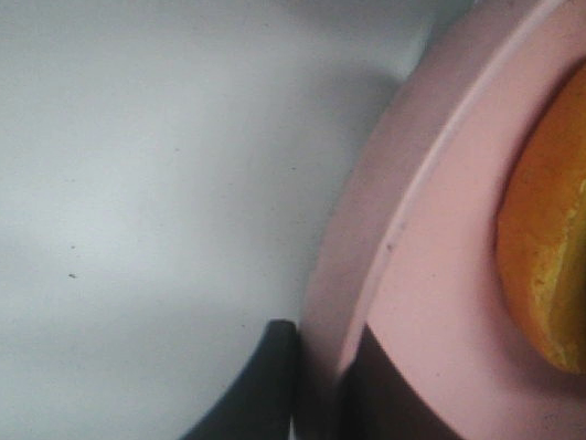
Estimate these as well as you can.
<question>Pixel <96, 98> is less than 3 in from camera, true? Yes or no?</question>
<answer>No</answer>
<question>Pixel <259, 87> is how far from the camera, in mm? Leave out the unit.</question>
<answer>205</answer>
